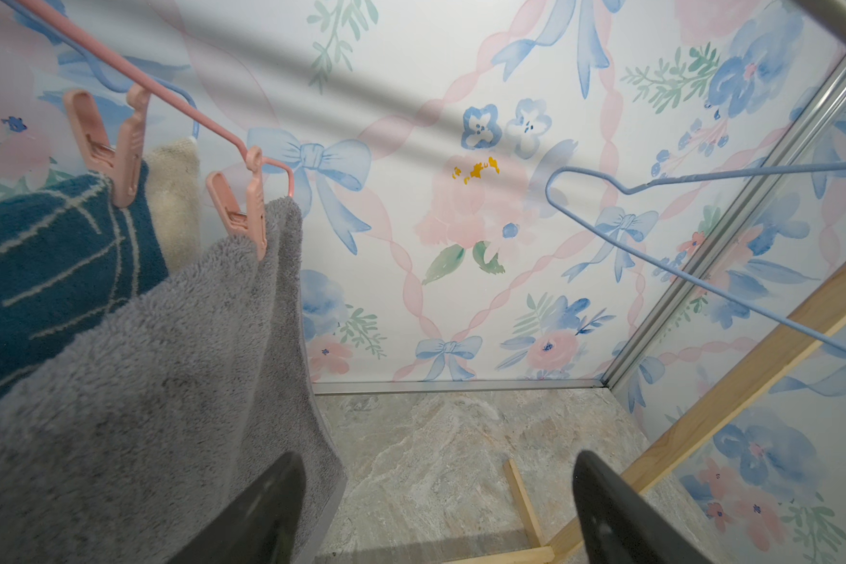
### If a hook dragged the dark blue towel at (72,252) horizontally until it lined up with the picture's centre, would it move left or right?
Right.

### In the camera view, is neither 'the gripper is right of the pale pink plastic spring clothespin at (117,161)' nor 'the pale pink plastic spring clothespin at (117,161) is left of the gripper' false?
Yes.

